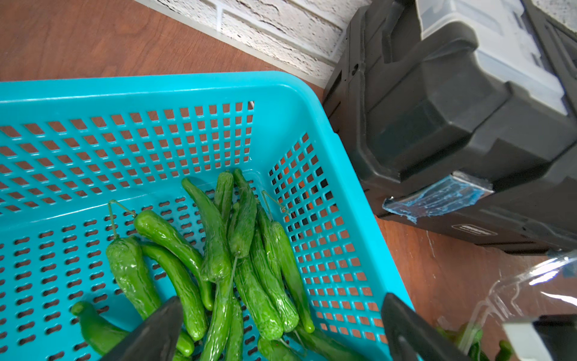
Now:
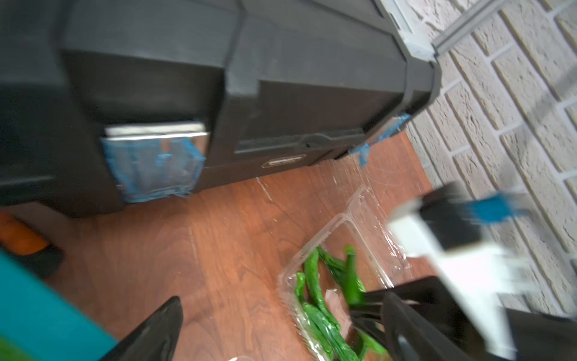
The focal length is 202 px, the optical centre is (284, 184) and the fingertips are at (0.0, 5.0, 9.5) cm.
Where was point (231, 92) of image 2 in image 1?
[544, 177]
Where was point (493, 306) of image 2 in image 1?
out of view
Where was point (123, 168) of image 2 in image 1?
[432, 191]
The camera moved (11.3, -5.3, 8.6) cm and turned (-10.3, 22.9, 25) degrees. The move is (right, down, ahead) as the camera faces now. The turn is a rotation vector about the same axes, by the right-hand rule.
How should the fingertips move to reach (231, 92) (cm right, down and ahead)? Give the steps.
Same point in image 1: (544, 177)
Lens distortion: small
With the camera's turn undone = (544, 177) rotated by (10.3, -22.9, -25) degrees = (382, 80)
Disparity in x = 382 - 231 = 151 px
Pixels from centre = 382 - 284 = 98 px
Depth = (focal length * move right - pixels from centre * move ahead) / disparity = (202 * 11.3 - 98 * 8.6) / 151 = (2282.6 - 842.8) / 151 = 1439.8 / 151 = 9.5 cm
Right of the camera: about -2.5 cm
Down from the camera: about -4.1 cm
Offset = (right, down, depth) - fingertips = (-2.5, -4.1, 9.5) - (0.0, 5.0, 9.5) = (-2.5, -9.1, 0.0) cm
Between the fingers? no
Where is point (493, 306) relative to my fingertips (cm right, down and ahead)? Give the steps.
Same point in image 1: out of view, so can't triangulate
Depth by eye: about 13.2 cm
Right of the camera: about 13.7 cm
Down from the camera: about 7.4 cm
Offset = (right, down, depth) - fingertips = (13.7, 7.4, 13.2) - (0.0, 5.0, 9.5) = (13.7, 2.4, 3.7) cm
Between the fingers? no
